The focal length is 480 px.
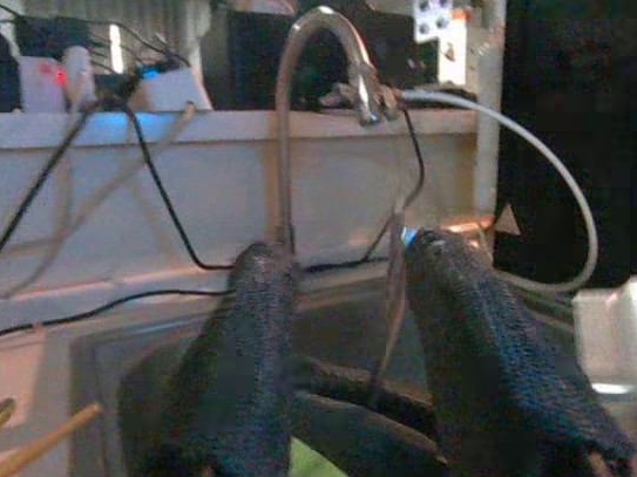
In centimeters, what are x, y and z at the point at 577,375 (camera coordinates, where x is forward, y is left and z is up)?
(6.2, -3.4, -1.8)

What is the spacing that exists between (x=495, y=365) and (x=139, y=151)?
20.89 inches

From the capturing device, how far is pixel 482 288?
0.245ft

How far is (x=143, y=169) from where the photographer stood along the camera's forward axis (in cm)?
53.9

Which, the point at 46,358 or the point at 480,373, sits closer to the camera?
the point at 480,373

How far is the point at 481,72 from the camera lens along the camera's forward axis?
65.6 centimetres

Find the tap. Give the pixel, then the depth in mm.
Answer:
(284,108), 566 mm

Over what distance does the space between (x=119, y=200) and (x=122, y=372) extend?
19.5cm

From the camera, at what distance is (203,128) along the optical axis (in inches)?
22.00

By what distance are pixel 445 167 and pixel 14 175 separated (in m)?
0.61

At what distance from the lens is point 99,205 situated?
1.729 feet

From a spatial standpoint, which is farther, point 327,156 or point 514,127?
point 327,156

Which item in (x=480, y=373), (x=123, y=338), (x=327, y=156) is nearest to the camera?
(x=480, y=373)

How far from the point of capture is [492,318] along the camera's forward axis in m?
0.07

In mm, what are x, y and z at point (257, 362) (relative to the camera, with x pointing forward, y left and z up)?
(65, 8, -17)

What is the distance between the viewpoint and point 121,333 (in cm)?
50.9

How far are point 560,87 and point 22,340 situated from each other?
0.67 metres

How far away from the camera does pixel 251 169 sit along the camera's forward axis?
0.61 m
